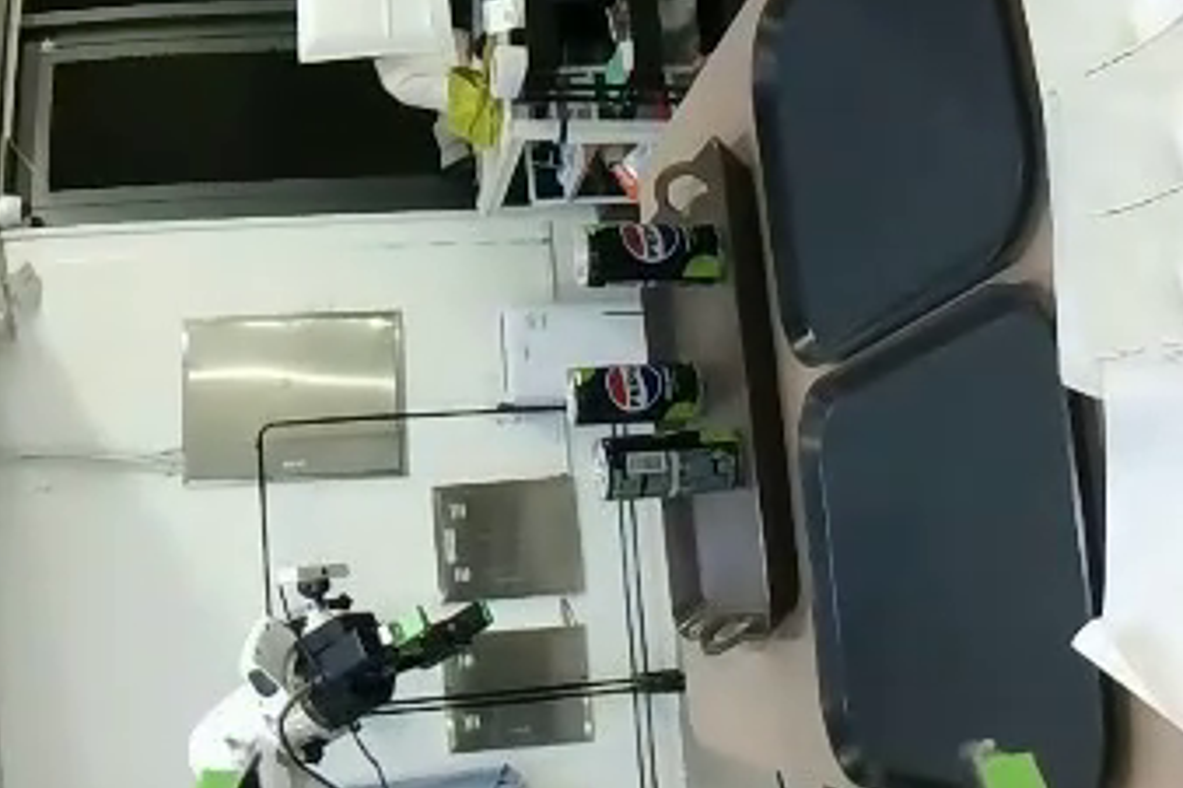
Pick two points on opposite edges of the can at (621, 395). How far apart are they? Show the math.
Physical size ~ 11.6 cm
Endpoints: (568, 395), (701, 395)
Size in pixels = 701 - 568 = 133 px
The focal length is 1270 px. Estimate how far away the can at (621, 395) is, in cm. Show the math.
Distance = focal length * physical size / size in pixels = 1270 * 11.6 / 133 = 110.8 cm
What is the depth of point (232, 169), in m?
3.813
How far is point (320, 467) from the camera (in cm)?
376.6
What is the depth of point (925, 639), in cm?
70.3
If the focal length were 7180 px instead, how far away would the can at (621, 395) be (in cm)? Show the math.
Distance = focal length * physical size / size in pixels = 7180 * 11.6 / 133 = 626.2 cm
